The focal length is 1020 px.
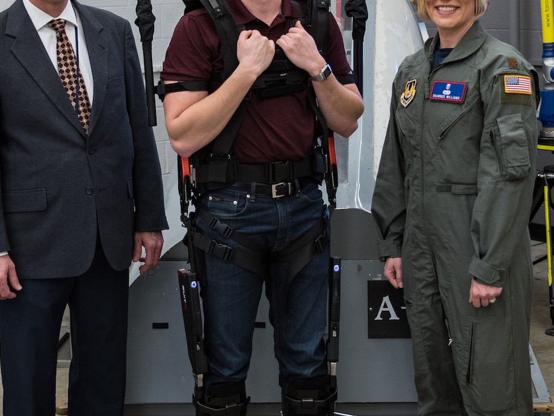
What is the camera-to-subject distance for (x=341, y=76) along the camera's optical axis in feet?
8.40

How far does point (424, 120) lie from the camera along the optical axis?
243cm

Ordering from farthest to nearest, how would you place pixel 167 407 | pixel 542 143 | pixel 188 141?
pixel 542 143 → pixel 167 407 → pixel 188 141

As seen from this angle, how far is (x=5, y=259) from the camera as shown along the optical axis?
2.44 metres

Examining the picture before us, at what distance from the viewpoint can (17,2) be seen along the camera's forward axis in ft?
8.34

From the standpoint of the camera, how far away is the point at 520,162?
228 centimetres

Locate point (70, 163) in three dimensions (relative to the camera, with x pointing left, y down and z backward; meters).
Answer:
(0.50, -0.11, -2.48)

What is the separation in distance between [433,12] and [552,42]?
2.24m

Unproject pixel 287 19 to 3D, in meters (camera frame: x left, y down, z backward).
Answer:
(-0.03, -0.45, -2.46)

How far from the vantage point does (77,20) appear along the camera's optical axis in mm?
2562

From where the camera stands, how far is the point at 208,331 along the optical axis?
2528mm

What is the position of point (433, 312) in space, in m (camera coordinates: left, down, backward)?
(-0.38, 0.25, -2.48)

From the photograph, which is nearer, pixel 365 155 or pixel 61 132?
pixel 61 132

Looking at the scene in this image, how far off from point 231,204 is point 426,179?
1.53 ft

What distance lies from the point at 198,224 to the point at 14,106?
0.52 meters

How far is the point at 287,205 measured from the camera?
8.09ft

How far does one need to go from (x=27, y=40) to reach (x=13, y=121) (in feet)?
0.64

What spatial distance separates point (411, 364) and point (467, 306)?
19.7 inches

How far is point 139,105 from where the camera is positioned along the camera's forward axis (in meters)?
2.67

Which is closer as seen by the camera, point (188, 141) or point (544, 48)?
point (188, 141)

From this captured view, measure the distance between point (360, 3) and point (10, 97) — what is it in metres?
0.87

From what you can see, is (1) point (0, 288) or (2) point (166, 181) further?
(2) point (166, 181)

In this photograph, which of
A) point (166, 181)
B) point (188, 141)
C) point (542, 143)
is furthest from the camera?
point (166, 181)
